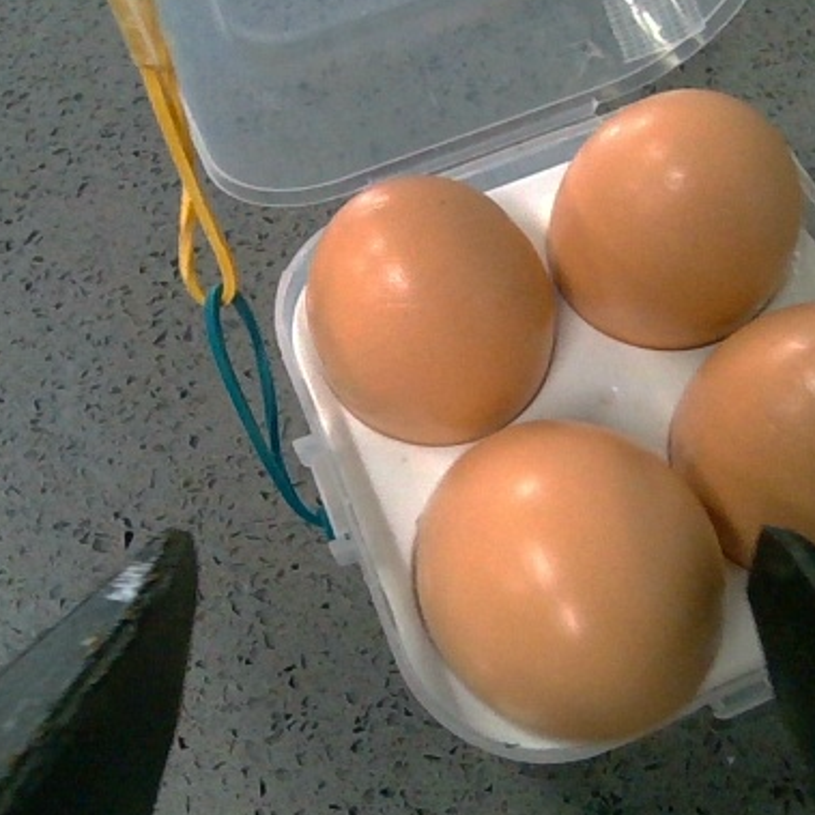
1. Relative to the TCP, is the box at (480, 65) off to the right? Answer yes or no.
yes
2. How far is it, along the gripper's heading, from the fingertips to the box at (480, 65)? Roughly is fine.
4 inches
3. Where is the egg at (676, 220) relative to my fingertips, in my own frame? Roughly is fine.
1 inch right, then 1 inch up, then 2 inches forward
